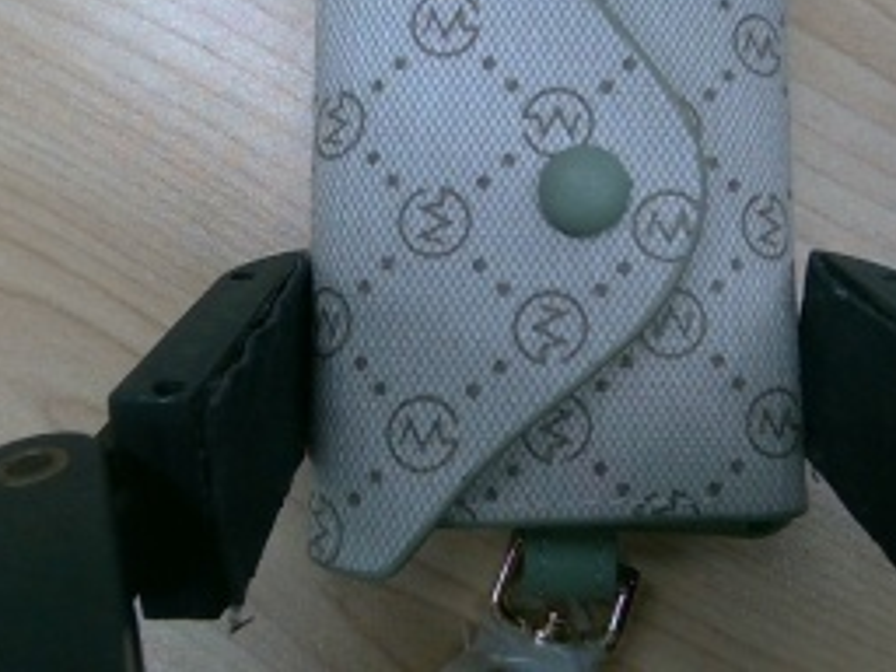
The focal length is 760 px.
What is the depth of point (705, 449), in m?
0.08
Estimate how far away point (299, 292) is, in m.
0.08
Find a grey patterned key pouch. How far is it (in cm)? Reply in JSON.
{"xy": [558, 334], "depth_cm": 7.7}
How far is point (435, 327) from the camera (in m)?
0.08
